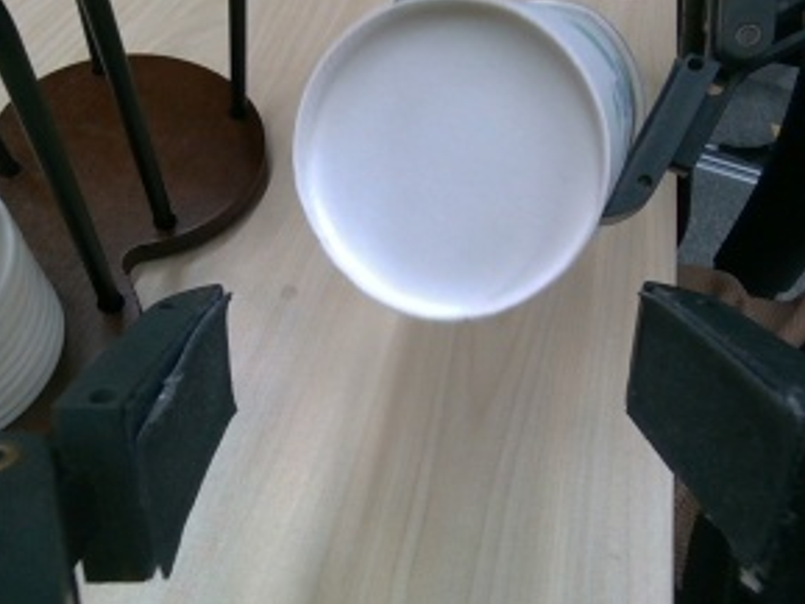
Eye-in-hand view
Input: How far away from the viewer does the cup at 474,104 sit?
Output: 3.8 inches
Input: How about the cup at 474,104, does it exceed 3.6 inches across? Yes or no?
Output: no
